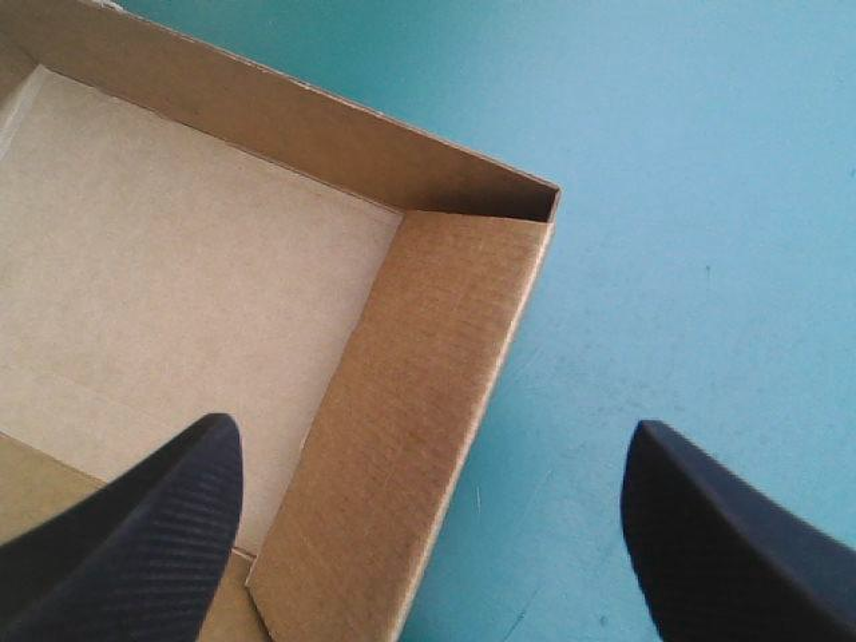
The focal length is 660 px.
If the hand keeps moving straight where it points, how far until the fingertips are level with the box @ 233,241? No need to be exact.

The box @ 233,241 is 22 cm ahead.

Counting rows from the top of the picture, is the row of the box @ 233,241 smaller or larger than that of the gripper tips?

The row number is smaller for the box @ 233,241.

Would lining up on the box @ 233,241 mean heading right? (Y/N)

N

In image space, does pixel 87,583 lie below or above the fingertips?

Pixel 87,583 appears below the fingertips in the frame.

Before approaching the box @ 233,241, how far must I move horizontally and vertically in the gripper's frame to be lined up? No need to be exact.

Move the gripper 10 cm left and 2 cm down.

